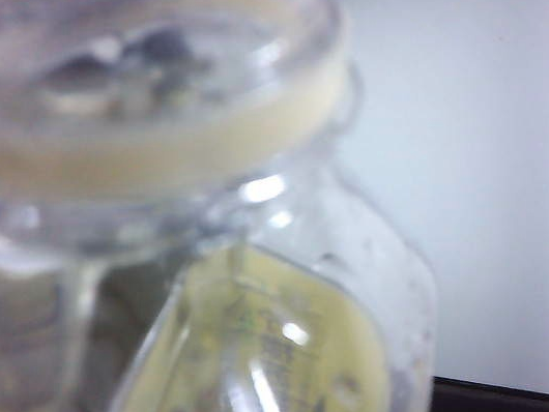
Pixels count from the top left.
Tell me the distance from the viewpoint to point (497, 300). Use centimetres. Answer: 32.2 cm.
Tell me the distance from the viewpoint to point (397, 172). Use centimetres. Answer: 35.4 cm.
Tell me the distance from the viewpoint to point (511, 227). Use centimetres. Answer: 33.7 cm.
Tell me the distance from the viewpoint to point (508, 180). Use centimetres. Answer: 34.7 cm.
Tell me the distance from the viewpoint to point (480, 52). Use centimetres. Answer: 37.8 cm.
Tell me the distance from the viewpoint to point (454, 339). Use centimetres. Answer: 31.5 cm.
